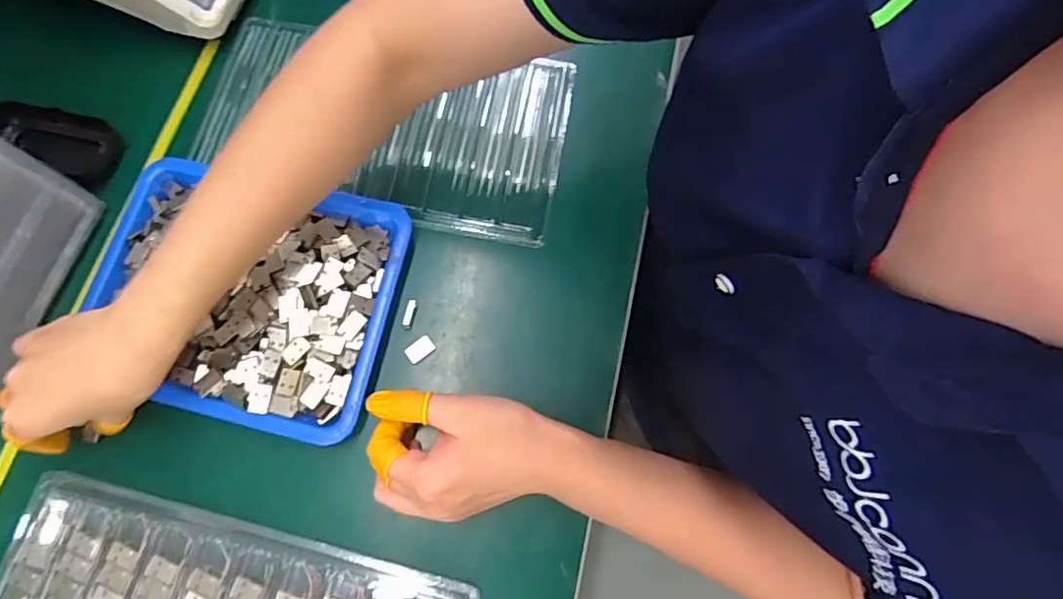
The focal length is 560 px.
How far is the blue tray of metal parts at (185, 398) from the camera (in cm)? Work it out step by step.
Edge pixels: (99, 260), (383, 336)
Actual size ~ 21.1 cm
Size in pixels = sqrt((383 - 99)**2 + (336 - 260)**2) = 294 px
Distance = focal length * actual size / size in pixels = 560 * 21.1 / 294 = 40.2 cm
